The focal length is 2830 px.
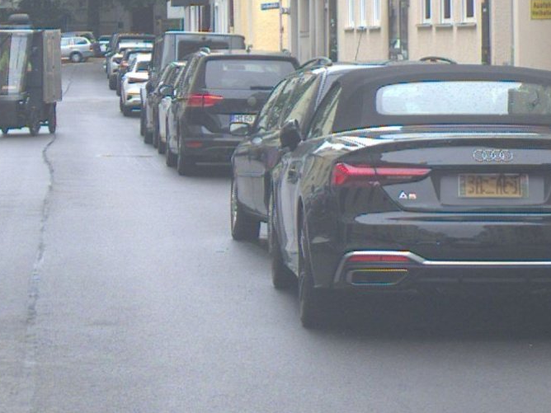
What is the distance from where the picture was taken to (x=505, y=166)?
14.3 m

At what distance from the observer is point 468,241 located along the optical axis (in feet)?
46.2

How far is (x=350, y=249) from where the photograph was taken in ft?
47.4

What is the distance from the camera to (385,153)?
14.3m

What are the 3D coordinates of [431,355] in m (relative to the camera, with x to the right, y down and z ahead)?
(0.75, 0.71, 13.78)

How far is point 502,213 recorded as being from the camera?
1436 cm

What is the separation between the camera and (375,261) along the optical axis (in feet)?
46.0

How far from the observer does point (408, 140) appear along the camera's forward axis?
14.6 m

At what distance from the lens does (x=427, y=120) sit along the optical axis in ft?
48.7

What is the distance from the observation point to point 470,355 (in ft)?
45.2

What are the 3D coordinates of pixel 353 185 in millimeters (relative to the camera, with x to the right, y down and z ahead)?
(392, -107, 14313)

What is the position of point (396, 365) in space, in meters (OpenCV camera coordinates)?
(0.57, 0.75, 13.52)
